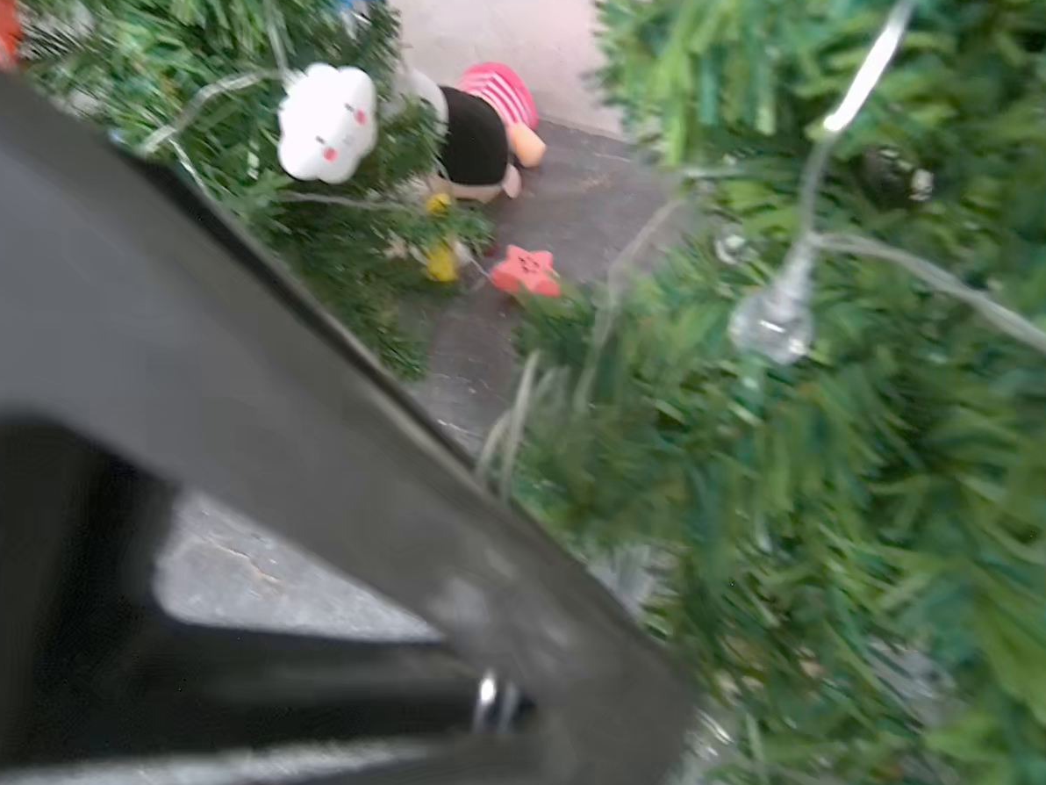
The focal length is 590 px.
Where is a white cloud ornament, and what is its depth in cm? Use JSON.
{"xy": [325, 123], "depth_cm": 26.2}
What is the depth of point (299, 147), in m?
0.265
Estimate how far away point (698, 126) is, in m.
0.097
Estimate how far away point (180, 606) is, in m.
0.383
